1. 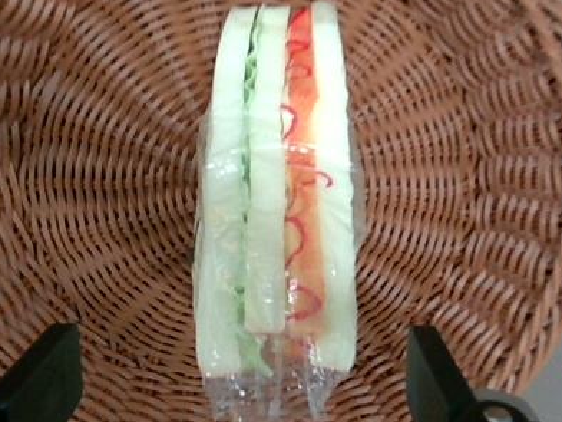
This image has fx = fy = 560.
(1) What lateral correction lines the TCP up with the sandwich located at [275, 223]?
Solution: Right by 0.008 m.
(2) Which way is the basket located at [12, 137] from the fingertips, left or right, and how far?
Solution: Left by 0.116 m.
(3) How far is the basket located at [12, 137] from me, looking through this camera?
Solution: Around 0.257 m.
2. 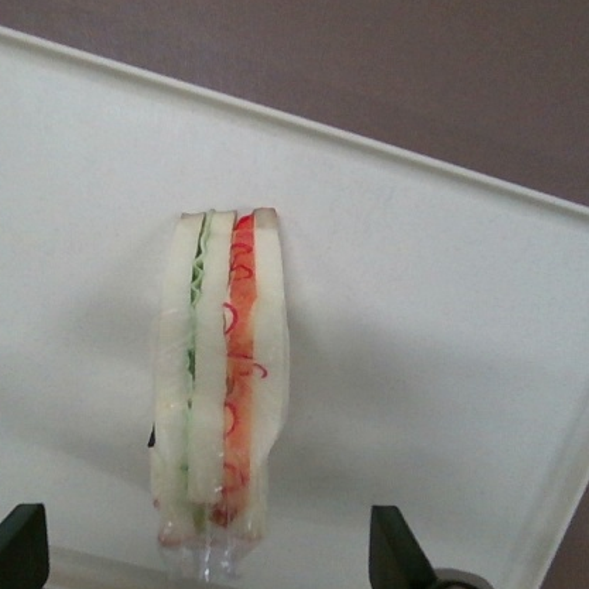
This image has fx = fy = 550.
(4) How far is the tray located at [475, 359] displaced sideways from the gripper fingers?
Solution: Right by 0.127 m.
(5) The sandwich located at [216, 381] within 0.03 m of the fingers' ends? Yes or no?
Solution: No.
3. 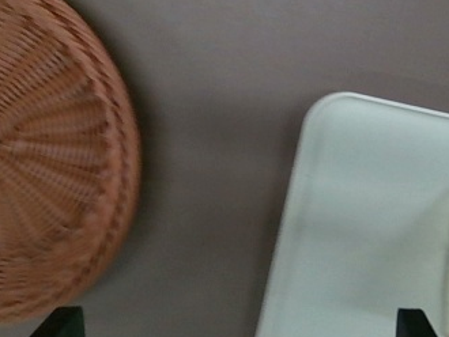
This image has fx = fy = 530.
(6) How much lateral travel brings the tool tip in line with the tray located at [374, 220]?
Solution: Right by 0.091 m.
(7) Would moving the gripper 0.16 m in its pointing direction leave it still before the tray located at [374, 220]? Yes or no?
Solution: Yes.
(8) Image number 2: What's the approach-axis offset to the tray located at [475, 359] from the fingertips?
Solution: Around 0.122 m.
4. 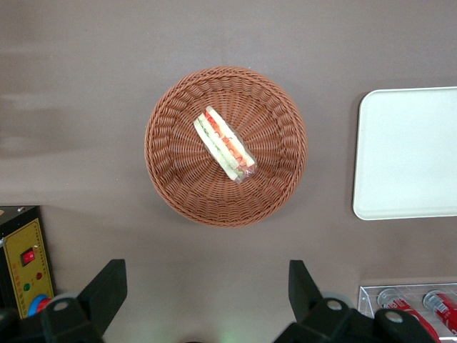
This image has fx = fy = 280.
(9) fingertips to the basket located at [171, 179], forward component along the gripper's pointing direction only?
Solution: Around 0.378 m.
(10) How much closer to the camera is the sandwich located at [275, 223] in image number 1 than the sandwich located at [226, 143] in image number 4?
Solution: 0.279 m.
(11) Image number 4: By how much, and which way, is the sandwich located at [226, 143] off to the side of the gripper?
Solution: Right by 0.008 m.
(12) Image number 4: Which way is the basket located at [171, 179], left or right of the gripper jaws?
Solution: Left.
